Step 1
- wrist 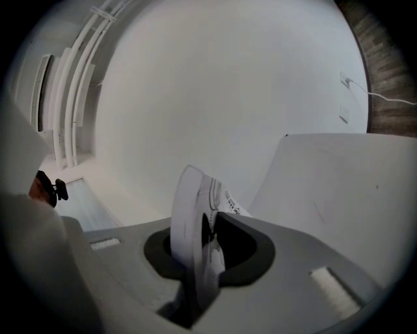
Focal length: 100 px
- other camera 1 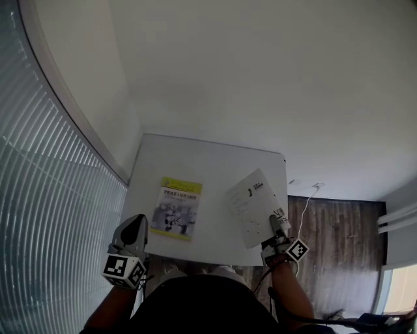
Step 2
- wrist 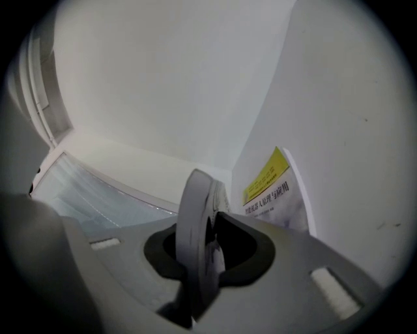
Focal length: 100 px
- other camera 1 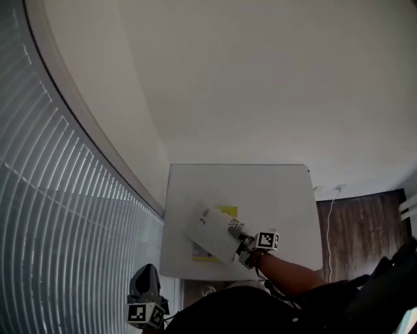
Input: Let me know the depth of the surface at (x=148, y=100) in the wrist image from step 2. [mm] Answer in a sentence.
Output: It's roughly 321 millimeters from the lens.
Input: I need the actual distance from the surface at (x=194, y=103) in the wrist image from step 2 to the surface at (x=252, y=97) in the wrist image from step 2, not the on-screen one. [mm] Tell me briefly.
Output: approx 203 millimeters
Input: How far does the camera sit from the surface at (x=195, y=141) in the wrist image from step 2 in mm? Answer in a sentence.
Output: Its depth is about 446 millimeters.
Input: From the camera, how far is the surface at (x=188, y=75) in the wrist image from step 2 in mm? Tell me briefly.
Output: 258 millimeters, roughly.
